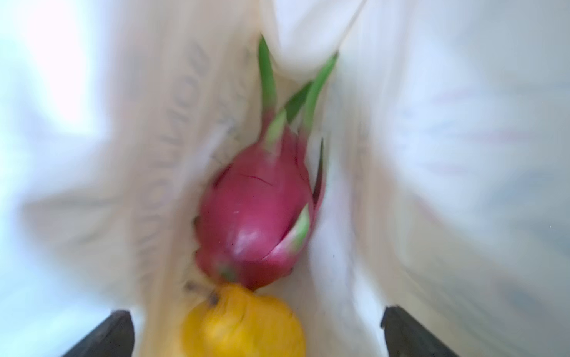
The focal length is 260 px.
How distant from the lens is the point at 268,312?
15.5 centimetres

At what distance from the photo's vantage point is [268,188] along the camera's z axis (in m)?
0.172

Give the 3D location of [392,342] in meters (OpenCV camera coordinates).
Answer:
(0.036, 0.052, 0.092)

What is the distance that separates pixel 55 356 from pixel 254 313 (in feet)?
0.313

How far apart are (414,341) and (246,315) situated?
91mm

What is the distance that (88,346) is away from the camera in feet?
0.224

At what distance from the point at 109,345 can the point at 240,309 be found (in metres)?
0.077

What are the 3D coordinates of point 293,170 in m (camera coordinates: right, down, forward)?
(0.005, -0.005, 0.184)

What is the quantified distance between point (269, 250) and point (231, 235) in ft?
0.088

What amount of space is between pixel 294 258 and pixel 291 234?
23 millimetres

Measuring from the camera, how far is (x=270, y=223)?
0.169 meters

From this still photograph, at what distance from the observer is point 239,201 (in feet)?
0.555

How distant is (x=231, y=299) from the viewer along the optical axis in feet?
0.478

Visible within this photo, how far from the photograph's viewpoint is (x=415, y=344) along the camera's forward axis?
8.0 centimetres

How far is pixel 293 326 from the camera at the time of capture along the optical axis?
0.537ft

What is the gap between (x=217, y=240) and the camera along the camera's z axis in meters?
0.172

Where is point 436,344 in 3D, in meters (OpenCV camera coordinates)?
(0.042, 0.044, 0.078)
